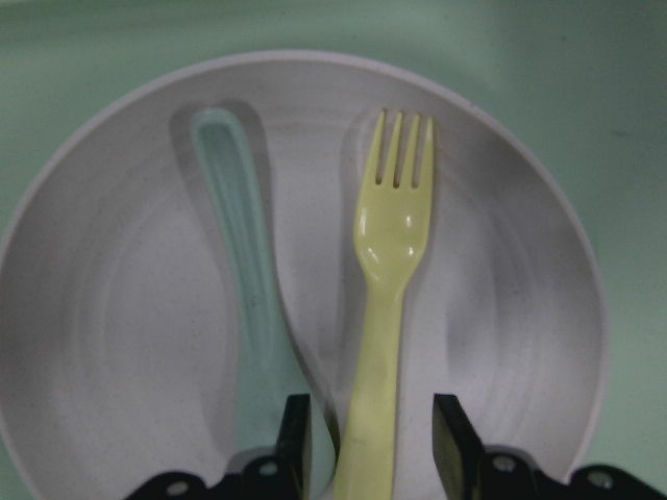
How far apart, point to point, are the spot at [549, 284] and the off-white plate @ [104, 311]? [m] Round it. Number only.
0.15

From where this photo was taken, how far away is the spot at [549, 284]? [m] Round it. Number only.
0.17

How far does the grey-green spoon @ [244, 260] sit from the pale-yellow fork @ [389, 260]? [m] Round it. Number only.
0.05

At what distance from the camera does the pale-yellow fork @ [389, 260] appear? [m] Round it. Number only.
0.16

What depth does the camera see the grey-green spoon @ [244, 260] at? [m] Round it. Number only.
0.16

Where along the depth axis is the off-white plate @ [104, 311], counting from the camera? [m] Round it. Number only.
0.17

